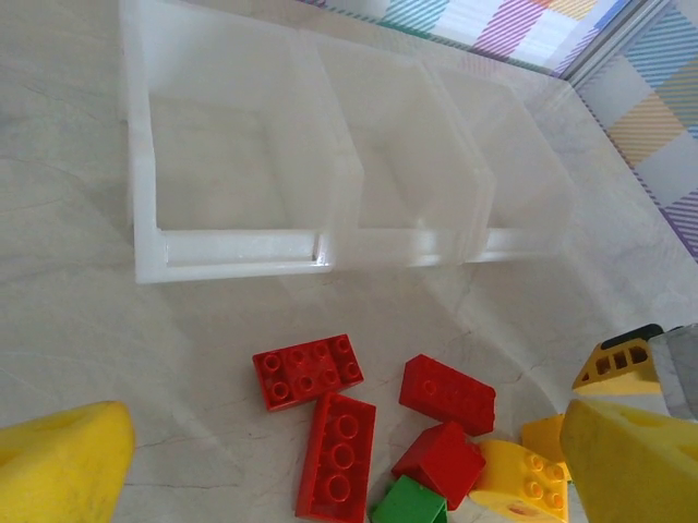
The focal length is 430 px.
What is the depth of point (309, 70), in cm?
30.2
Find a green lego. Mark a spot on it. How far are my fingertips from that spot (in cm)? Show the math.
Where the fingertips would meet: pixel (346, 424), depth: about 9.3 cm
Green lego: pixel (408, 501), depth: about 23.4 cm
Ahead = object depth - fingertip depth = 23.4 - 9.3 = 14.1 cm
Right of the fingertips: about 3.5 cm
Down from the fingertips: about 9.6 cm
Total distance = sqrt(ahead^2 + right^2 + down^2) = sqrt(14.1^2 + 3.5^2 + 9.6^2) = 17.4 cm
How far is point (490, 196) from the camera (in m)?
0.329
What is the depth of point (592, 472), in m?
0.083
